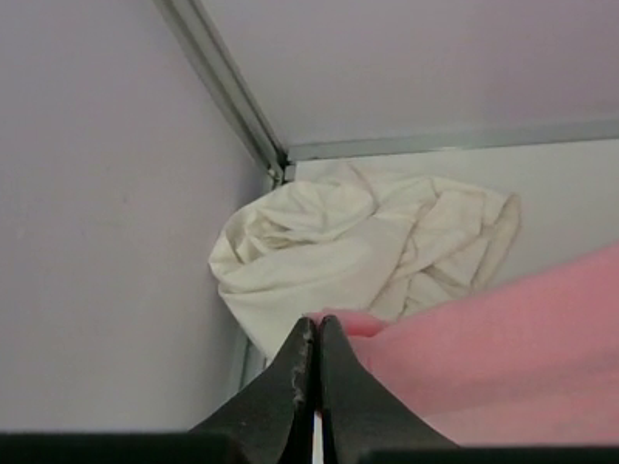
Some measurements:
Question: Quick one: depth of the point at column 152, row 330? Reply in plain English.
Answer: Looks like 549 mm.

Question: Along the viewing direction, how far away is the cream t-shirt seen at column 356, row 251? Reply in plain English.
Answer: The cream t-shirt seen at column 356, row 251 sits about 615 mm away.

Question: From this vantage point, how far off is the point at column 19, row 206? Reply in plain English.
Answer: Close to 400 mm.

